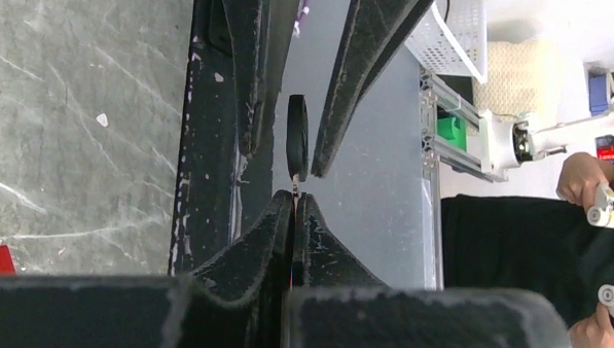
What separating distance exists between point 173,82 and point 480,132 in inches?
31.29

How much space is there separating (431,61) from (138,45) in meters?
0.577

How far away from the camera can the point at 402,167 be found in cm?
74.9

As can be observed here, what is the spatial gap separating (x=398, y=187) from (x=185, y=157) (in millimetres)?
415

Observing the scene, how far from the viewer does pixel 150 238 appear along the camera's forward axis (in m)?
0.377

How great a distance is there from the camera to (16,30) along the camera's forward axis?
1.008ft

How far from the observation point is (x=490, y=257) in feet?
3.146

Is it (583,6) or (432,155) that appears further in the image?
(583,6)

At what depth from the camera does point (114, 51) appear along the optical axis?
14.26 inches

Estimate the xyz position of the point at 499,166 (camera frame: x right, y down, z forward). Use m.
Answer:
(0.439, -0.018, 1.002)

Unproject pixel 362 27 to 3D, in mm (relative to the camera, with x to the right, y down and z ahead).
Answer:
(14, -37, 110)

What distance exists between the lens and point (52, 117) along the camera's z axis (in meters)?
0.323

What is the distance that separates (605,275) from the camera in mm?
863

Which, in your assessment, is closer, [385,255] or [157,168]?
[157,168]

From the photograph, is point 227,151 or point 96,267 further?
point 227,151

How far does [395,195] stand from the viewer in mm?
719

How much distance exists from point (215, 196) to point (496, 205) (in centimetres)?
77.7

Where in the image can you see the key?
(296, 131)
